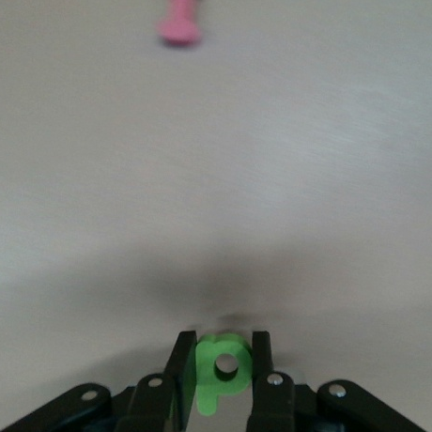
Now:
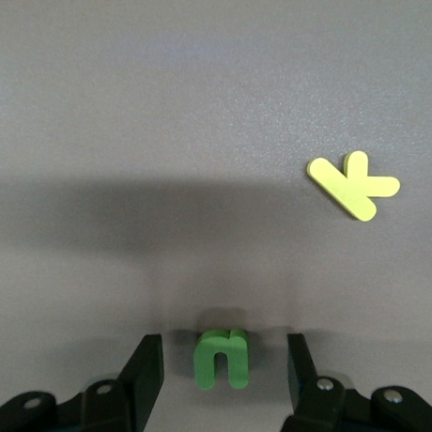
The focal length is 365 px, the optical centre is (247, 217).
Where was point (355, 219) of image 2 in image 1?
out of view
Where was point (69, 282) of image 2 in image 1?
[351, 256]
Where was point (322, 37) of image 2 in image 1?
out of view
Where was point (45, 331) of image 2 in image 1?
[344, 311]
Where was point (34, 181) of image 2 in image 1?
[292, 178]
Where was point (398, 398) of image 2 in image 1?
on the gripper
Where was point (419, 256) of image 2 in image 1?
out of view
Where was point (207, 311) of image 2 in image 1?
out of view
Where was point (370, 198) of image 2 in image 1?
out of view
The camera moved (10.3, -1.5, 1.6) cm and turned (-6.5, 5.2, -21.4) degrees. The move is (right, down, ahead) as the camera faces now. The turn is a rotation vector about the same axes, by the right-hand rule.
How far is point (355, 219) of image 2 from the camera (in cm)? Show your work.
Match in image 1: out of view, so can't triangulate
Estimated depth ~ 15.3 cm
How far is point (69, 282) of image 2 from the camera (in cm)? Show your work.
Match in image 1: (351, 256)
Lens distortion: small
Corrected for the turn = (351, 256) rotated by (6.5, -5.2, 21.4) degrees = (303, 243)
Disparity in x = 303 - 69 = 234 px
Pixels from centre = 303 - 247 = 56 px
Depth = (focal length * move right - pixels from centre * move ahead) / disparity = (365 * 10.3 - 56 * 1.6) / 234 = (3759.5 - 89.6) / 234 = 3669.9 / 234 = 15.7 cm
